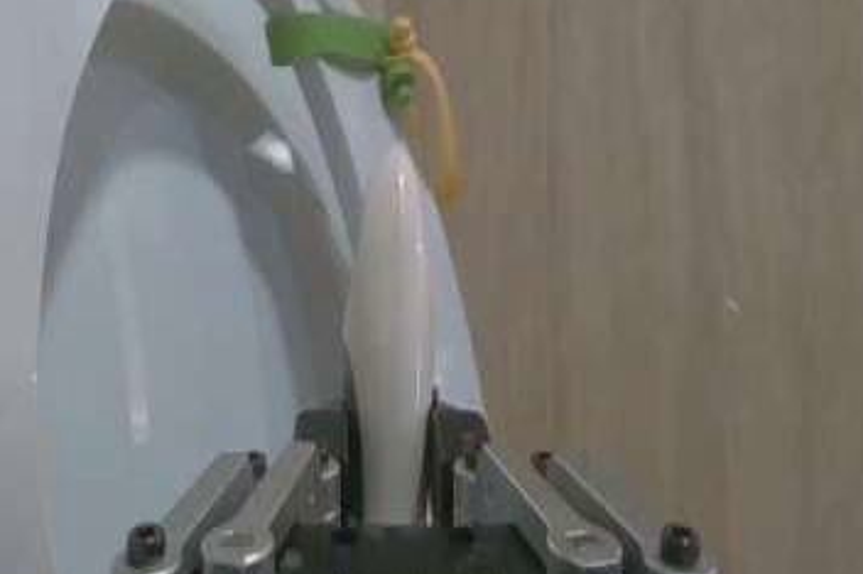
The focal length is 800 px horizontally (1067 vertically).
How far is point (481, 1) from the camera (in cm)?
100.7
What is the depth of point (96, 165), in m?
0.443
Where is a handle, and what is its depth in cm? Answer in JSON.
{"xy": [393, 325], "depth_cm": 19.0}
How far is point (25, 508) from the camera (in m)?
0.278
